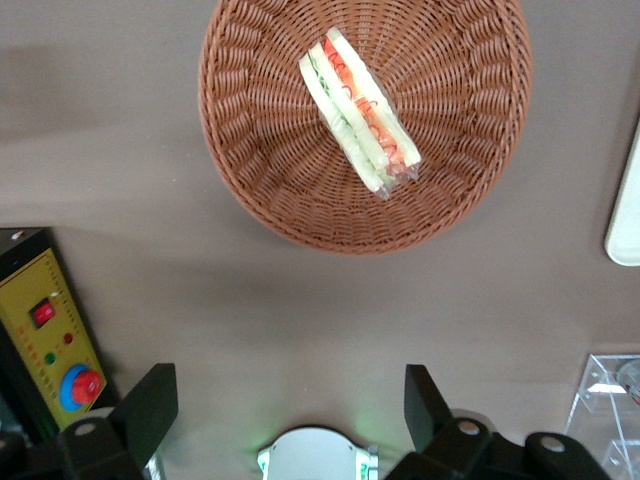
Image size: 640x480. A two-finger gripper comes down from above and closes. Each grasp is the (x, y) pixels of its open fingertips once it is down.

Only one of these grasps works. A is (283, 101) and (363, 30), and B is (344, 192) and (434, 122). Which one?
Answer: B

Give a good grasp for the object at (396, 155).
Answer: [[337, 157], [406, 114]]

